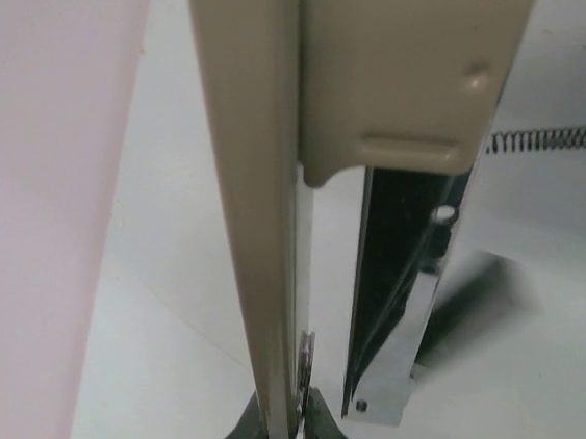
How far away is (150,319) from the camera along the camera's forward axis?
0.410 metres

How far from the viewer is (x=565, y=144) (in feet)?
0.483

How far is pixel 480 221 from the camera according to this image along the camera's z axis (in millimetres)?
171

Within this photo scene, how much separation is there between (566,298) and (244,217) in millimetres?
149

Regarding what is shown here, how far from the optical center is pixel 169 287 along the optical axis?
37.8 cm

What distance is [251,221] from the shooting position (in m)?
0.051

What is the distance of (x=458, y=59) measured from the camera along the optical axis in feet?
0.153

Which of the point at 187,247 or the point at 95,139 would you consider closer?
the point at 187,247

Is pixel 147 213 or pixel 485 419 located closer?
pixel 485 419

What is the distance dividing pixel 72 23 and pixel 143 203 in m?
0.184

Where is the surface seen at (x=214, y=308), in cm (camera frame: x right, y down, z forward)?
(-6.2, 7.1, 32.3)

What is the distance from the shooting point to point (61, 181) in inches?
17.54

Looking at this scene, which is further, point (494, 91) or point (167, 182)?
point (167, 182)

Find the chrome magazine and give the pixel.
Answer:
(399, 288)

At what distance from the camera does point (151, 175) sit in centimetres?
39.1

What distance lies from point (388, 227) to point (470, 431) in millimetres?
153

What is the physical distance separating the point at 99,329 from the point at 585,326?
0.538 meters

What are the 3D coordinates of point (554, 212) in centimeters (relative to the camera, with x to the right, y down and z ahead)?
(9.8, -0.3, 15.1)
